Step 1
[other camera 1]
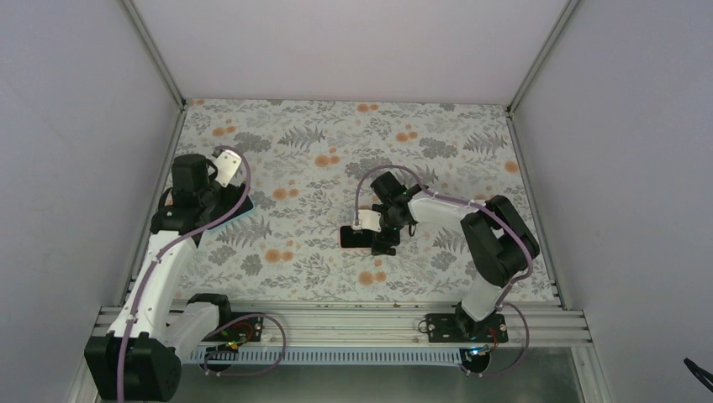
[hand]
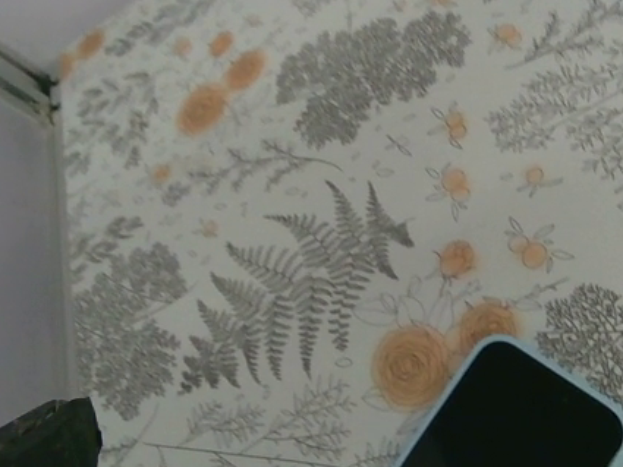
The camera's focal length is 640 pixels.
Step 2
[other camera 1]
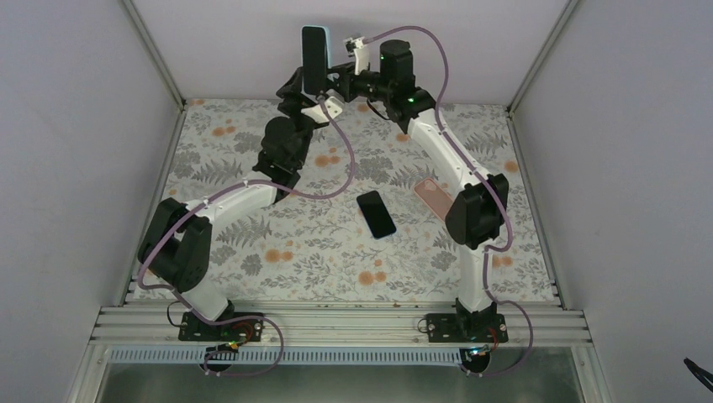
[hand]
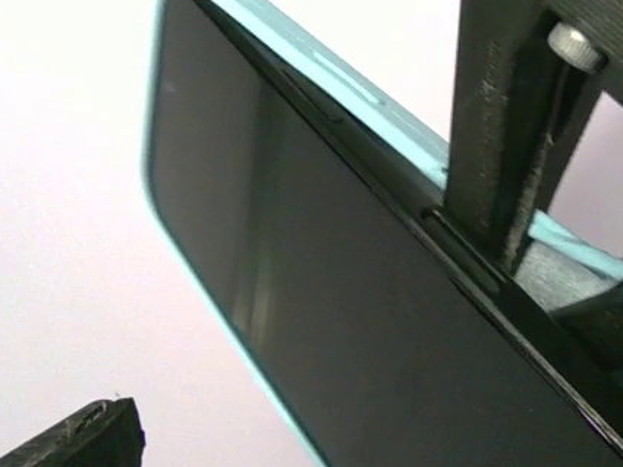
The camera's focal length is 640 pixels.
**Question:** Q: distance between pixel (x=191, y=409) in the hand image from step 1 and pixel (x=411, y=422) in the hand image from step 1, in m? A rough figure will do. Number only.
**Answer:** 0.13

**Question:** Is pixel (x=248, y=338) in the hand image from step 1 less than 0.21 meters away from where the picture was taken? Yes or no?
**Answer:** no

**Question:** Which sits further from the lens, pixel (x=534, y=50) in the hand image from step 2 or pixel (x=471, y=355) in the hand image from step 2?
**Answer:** pixel (x=471, y=355) in the hand image from step 2

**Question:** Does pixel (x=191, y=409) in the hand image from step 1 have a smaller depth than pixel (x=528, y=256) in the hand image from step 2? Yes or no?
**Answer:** no

